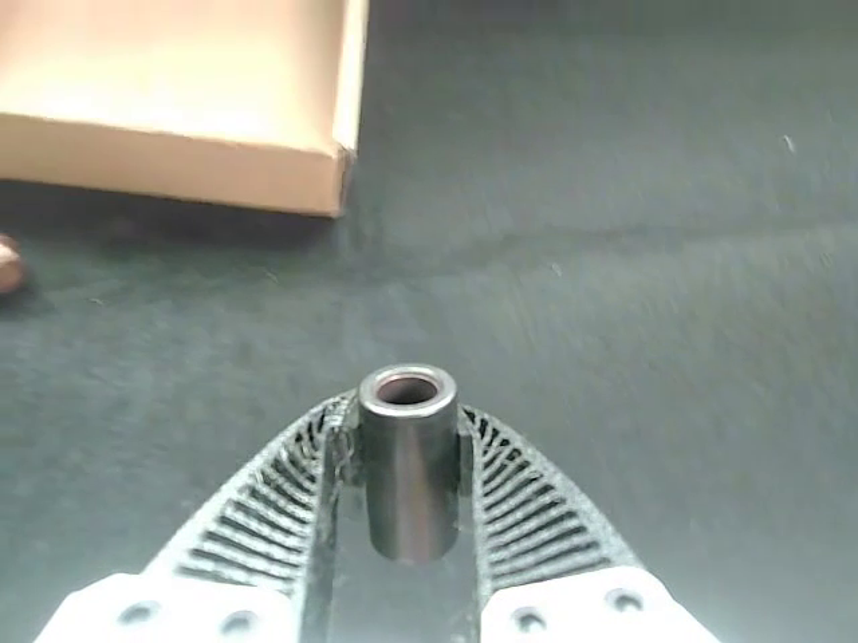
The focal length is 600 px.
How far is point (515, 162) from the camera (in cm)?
28.5
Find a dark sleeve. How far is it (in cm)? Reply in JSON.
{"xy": [405, 462], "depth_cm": 11.6}
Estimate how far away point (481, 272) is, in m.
0.252
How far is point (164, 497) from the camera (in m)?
0.189
